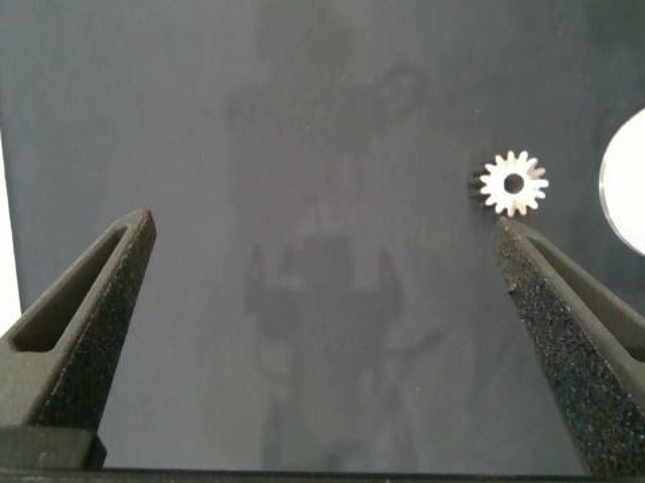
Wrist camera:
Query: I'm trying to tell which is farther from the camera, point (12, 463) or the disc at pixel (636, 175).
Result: It would be the disc at pixel (636, 175).
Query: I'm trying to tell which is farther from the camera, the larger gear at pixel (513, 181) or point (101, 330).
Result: It would be the larger gear at pixel (513, 181).
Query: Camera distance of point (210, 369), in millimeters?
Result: Depth: 387 mm.
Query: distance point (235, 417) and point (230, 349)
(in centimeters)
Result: Straight line: 6.3 cm.
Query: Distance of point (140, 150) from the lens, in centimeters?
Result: It's roughly 37.6 cm from the lens.
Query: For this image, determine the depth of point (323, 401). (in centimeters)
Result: I'd estimate 38.8 cm.
